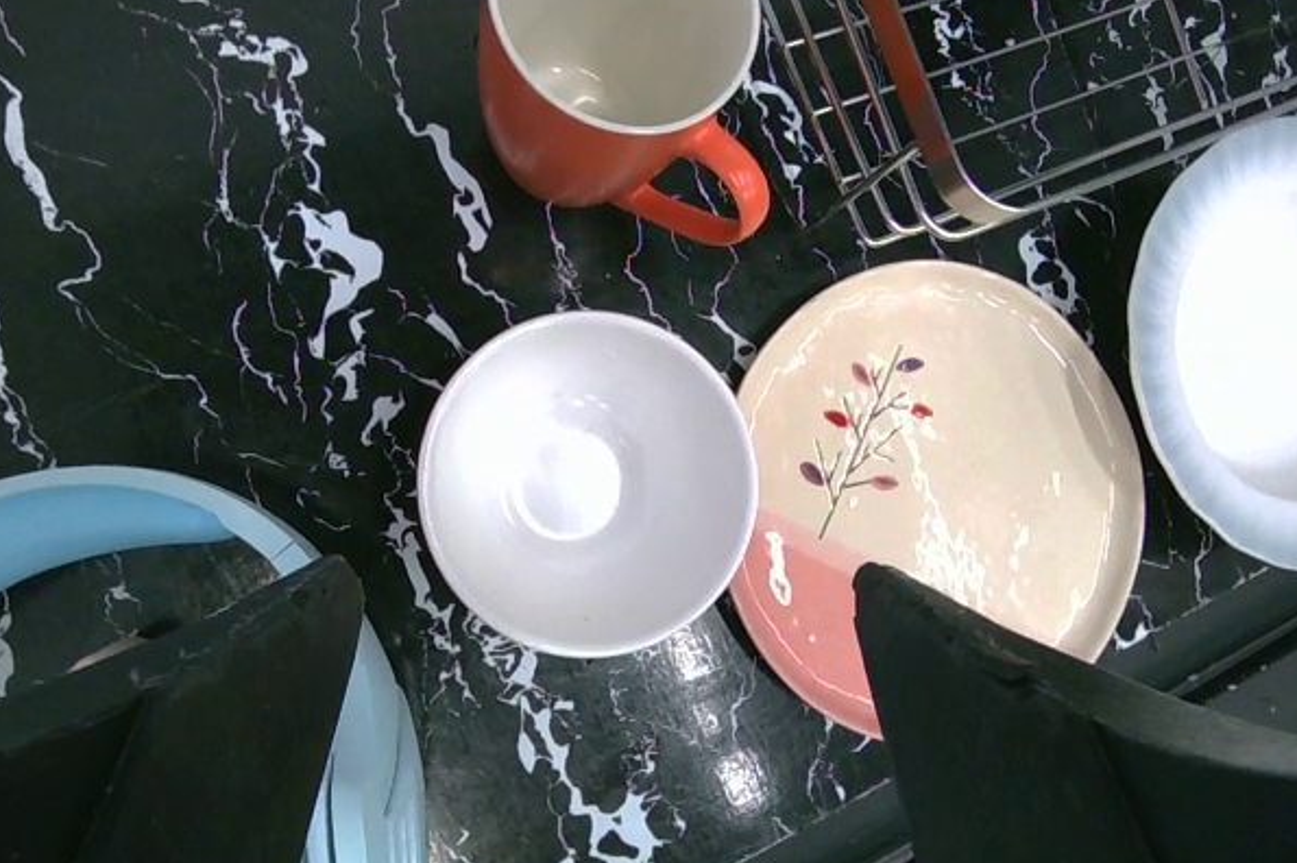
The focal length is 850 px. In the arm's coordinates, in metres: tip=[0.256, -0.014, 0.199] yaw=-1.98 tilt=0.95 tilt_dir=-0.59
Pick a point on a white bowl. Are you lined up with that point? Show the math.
White bowl: pixel (587, 458)
Spot straight below the gripper: (506, 550)
Error right in the image ≈ 0.032 m
Error up in the image ≈ 0.035 m
Image right, in the arm's axes = (cos(yaw), sin(yaw)) = (cos(-1.98), sin(-1.98)) = (-0.398, -0.917)
Image up, in the arm's axes = (-sin(yaw), cos(yaw)) = (0.917, -0.398)
Move = error right × image right + error up × image up = 0.032 × (-0.398, -0.917) + 0.035 × (0.917, -0.398) = (0.019, -0.043) m
Goal = tip + move = (0.256, -0.014) + (0.019, -0.043) = (0.275, -0.057) m
Length of the move = √(0.019² + (-0.043)²) = 0.047 m
Lined up (within 0.02 m)? 0.047 ≥ 0.02, so no
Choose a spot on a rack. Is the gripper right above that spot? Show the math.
Rack: pixel (979, 83)
Spot straight below the gripper: (506, 550)
Error right in the image ≈ 0.219 m
Error up in the image ≈ 0.217 m
Image right, in the arm's axes = (cos(yaw), sin(yaw)) = (cos(-1.98), sin(-1.98)) = (-0.398, -0.917)
Image up, in the arm's axes = (-sin(yaw), cos(yaw)) = (0.917, -0.398)
Move = error right × image right + error up × image up = 0.219 × (-0.398, -0.917) + 0.217 × (0.917, -0.398) = (0.112, -0.287) m
Goal = tip + move = (0.256, -0.014) + (0.112, -0.287) = (0.368, -0.301) m
Length of the move = √(0.112² + (-0.287)²) = 0.308 m
Lined up (within 0.02 m)? 0.308 ≥ 0.02, so no
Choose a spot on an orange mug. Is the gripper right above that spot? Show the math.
Orange mug: pixel (615, 44)
Spot straight below the gripper: (506, 550)
Error right in the image ≈ 0.036 m
Error up in the image ≈ 0.189 m
Image right, in the arm's axes = (cos(yaw), sin(yaw)) = (cos(-1.98), sin(-1.98)) = (-0.398, -0.917)
Image up, in the arm's axes = (-sin(yaw), cos(yaw)) = (0.917, -0.398)
Move = error right × image right + error up × image up = 0.036 × (-0.398, -0.917) + 0.189 × (0.917, -0.398) = (0.159, -0.108) m
Goal = tip + move = (0.256, -0.014) + (0.159, -0.108) = (0.415, -0.122) m
Length of the move = √(0.159² + (-0.108)²) = 0.192 m
Lined up (within 0.02 m)? 0.192 ≥ 0.02, so no
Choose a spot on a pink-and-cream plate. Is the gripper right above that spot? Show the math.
Pink-and-cream plate: pixel (940, 430)
Spot straight below the gripper: (506, 550)
Error right in the image ≈ 0.193 m
Error up in the image ≈ 0.053 m
Image right, in the arm's axes = (cos(yaw), sin(yaw)) = (cos(-1.98), sin(-1.98)) = (-0.398, -0.917)
Image up, in the arm's axes = (-sin(yaw), cos(yaw)) = (0.917, -0.398)
Move = error right × image right + error up × image up = 0.193 × (-0.398, -0.917) + 0.053 × (0.917, -0.398) = (-0.028, -0.198) m
Goal = tip + move = (0.256, -0.014) + (-0.028, -0.198) = (0.228, -0.212) m
Length of the move = √((-0.028)² + (-0.198)²) = 0.200 m
Lined up (within 0.02 m)? 0.200 ≥ 0.02, so no
